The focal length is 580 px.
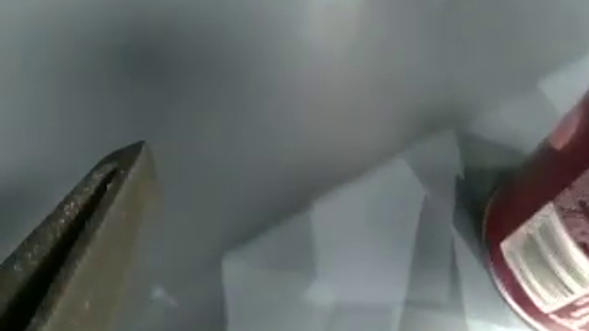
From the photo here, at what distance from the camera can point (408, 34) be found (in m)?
0.224

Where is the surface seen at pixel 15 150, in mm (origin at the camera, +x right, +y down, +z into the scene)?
(-84, -4, 182)

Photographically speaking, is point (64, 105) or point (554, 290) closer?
point (554, 290)

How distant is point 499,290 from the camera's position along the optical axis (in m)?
0.175

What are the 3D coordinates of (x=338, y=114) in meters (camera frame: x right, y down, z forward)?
(0.016, -0.017, 0.200)

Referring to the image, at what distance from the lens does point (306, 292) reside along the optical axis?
0.551ft

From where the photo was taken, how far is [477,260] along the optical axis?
0.179 metres

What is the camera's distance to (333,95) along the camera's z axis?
20.3cm

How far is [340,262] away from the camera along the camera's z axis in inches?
6.82

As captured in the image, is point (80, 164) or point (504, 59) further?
point (504, 59)

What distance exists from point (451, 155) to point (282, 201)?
0.203 feet

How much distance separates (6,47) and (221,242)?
9.8 cm

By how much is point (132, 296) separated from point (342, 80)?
0.330 ft

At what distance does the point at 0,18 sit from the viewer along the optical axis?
203 millimetres

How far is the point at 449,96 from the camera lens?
8.29 inches

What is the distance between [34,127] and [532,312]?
161mm

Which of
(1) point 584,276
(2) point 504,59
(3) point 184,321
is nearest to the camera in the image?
(1) point 584,276

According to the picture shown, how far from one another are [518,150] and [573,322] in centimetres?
6.9

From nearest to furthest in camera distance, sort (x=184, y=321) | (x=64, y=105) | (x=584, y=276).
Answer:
(x=584, y=276), (x=184, y=321), (x=64, y=105)

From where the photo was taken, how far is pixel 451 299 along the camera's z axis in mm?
171

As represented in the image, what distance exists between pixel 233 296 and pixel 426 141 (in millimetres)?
84

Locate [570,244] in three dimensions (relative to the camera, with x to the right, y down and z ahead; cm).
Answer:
(6.9, 2.0, 13.9)

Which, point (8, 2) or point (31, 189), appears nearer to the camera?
point (31, 189)
